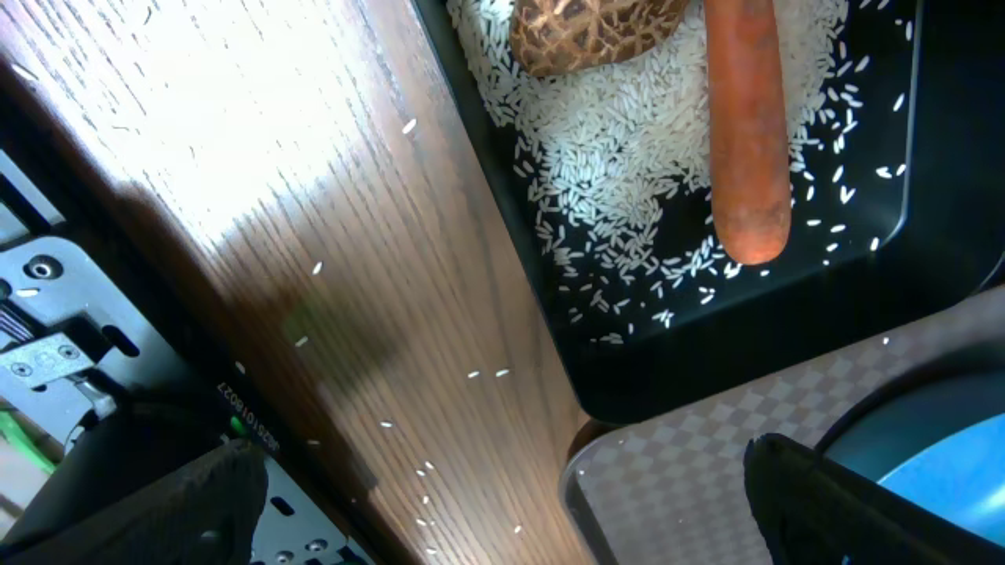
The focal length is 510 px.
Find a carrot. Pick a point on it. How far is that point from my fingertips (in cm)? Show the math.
Where the fingertips would meet: at (501, 464), depth ~ 9.5 cm
Carrot: at (751, 209), depth ~ 19.2 cm
Ahead = object depth - fingertip depth = 19.2 - 9.5 = 9.7 cm
Right of the fingertips ~ 9.3 cm
Down from the fingertips ~ -6.2 cm
Total distance = sqrt(ahead**2 + right**2 + down**2) = sqrt(9.7**2 + 9.3**2 + (-6.2)**2) = 14.8 cm
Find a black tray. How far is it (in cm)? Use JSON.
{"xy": [782, 316], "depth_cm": 24.3}
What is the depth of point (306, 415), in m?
0.256
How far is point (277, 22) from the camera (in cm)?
16.8
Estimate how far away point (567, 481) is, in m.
0.294
